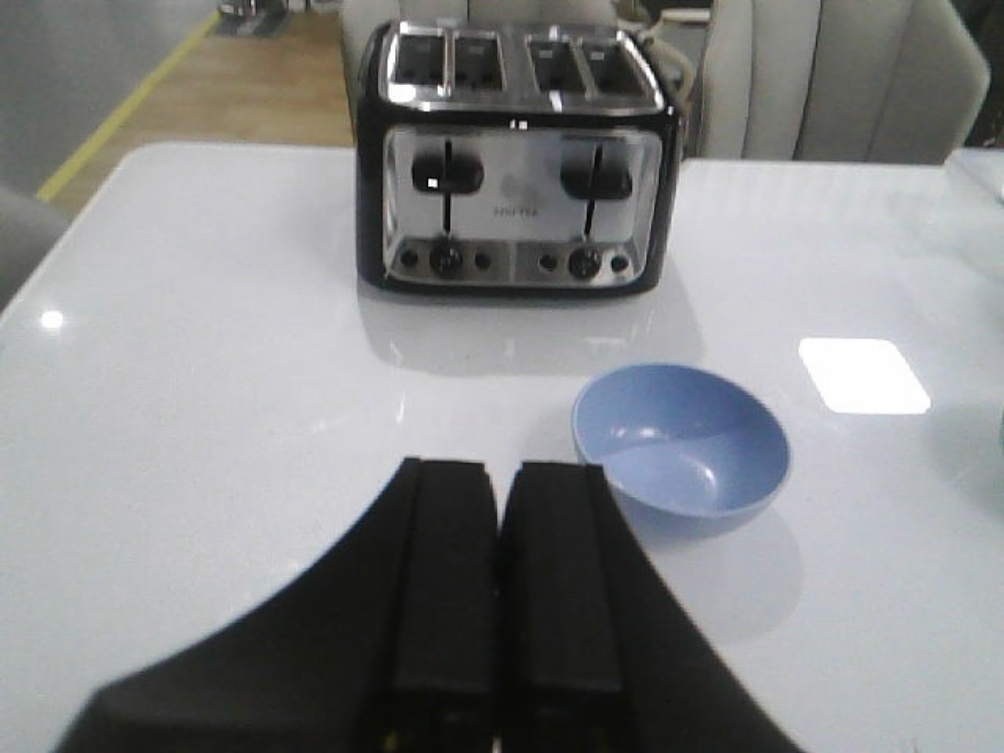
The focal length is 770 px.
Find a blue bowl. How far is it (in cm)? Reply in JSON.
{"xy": [684, 446], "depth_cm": 53.5}
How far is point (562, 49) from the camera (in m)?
0.697
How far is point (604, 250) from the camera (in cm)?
64.2
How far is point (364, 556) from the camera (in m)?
0.087
